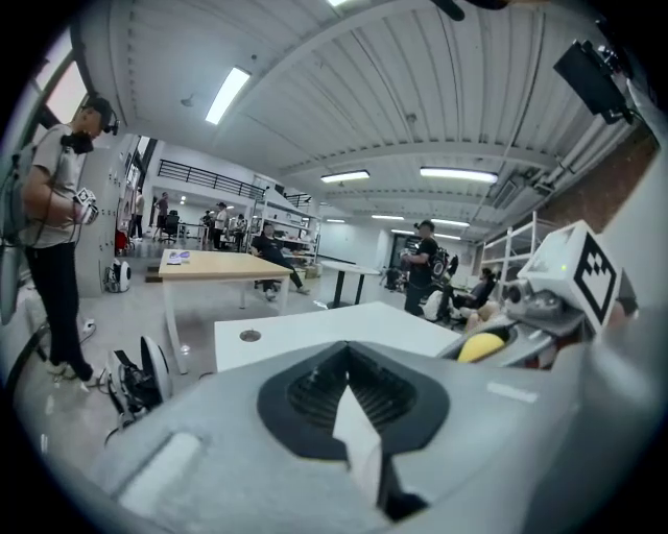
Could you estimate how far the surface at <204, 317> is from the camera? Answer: 4.5 feet
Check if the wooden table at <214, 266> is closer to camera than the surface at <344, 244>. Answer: yes
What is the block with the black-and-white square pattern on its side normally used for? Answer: Its printed pattern is a marker that helps cameras track position and orientation.
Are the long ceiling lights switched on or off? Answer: The ceiling lights are switched on.
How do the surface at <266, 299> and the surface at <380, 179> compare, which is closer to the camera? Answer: the surface at <266, 299>
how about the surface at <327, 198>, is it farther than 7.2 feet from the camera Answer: yes
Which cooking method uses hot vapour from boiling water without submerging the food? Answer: Steaming
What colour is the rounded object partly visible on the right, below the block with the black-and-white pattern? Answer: It is yellow.
